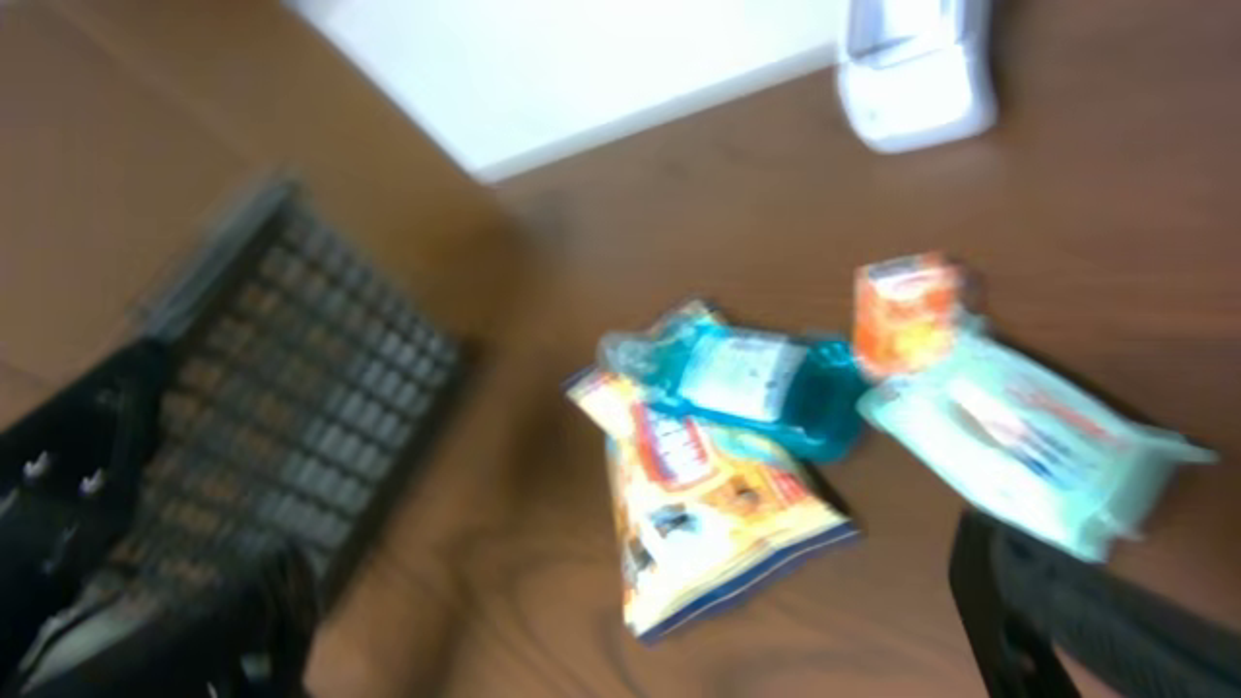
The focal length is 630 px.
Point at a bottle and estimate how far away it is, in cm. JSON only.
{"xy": [772, 384], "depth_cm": 37.7}
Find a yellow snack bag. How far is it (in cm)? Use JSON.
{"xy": [722, 516], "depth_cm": 35.6}
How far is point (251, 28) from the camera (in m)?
0.88
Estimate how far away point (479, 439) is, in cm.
62.2
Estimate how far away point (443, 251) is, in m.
0.99
